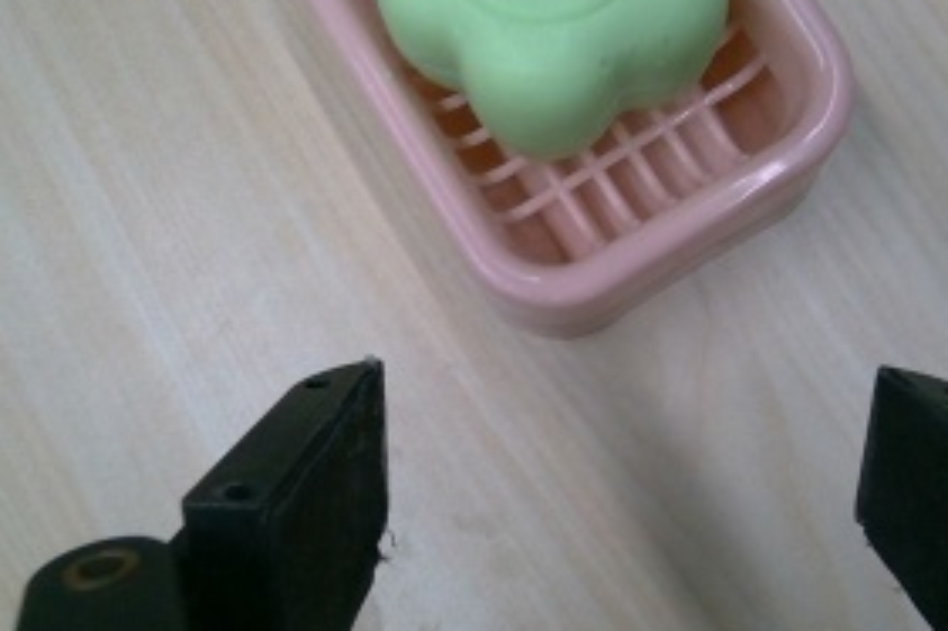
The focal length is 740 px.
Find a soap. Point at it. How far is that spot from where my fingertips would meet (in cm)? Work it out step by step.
Where the fingertips would meet: pixel (610, 396), depth ≈ 11.2 cm
Soap: pixel (554, 28), depth ≈ 12.3 cm
Forward = object depth − fingertip depth = 12.3 − 11.2 = 1.1 cm
Right of the fingertips ≈ -0.8 cm
Down from the fingertips ≈ -6.1 cm
Total distance = √(forward² + right² + down²) = √(1.1² + (-0.8)² + (-6.1)²) = 6.2 cm
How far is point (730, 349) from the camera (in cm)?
16.8
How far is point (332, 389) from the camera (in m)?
0.086
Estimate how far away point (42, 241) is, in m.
0.184
